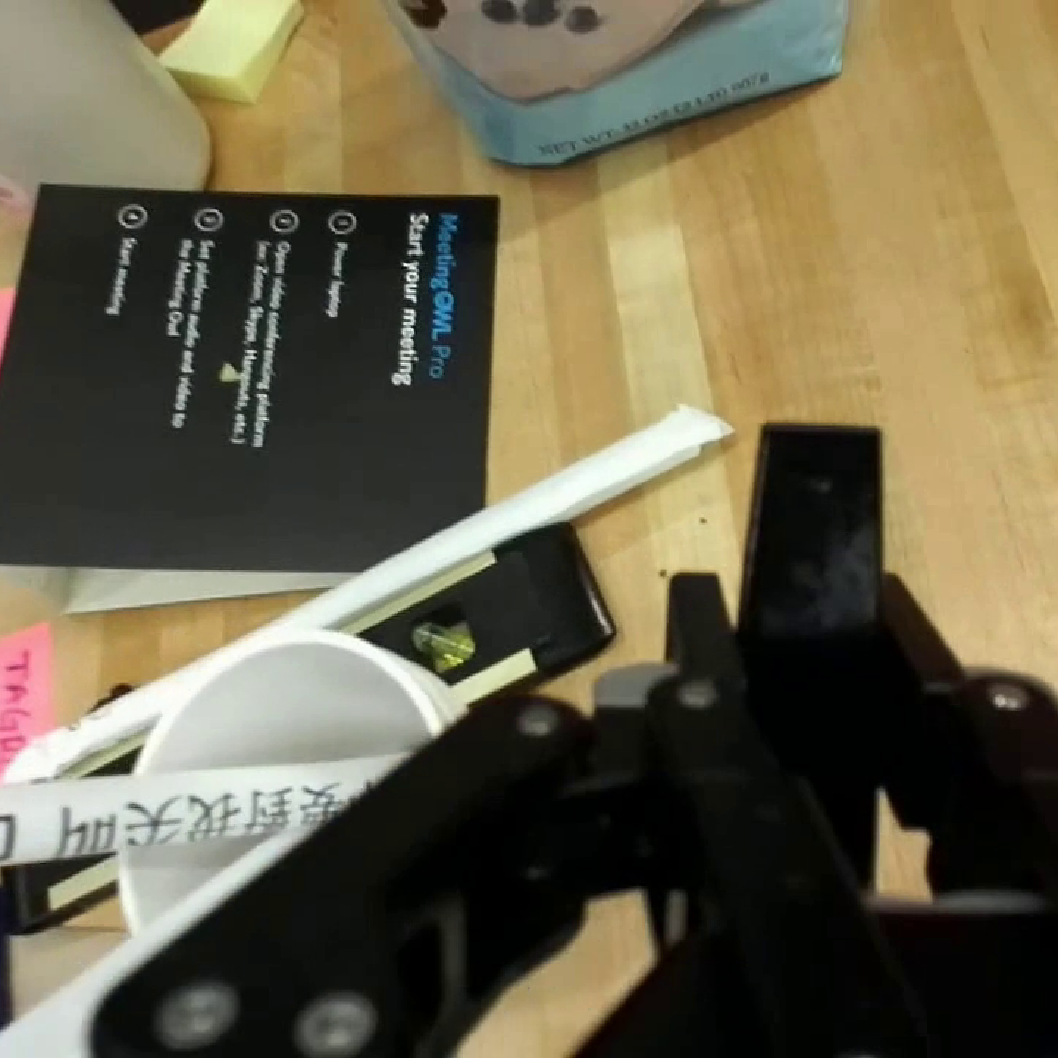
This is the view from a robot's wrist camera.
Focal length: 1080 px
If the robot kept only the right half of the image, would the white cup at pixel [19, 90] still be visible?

no

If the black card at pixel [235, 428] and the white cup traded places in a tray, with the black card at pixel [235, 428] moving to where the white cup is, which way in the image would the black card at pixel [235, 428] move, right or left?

left

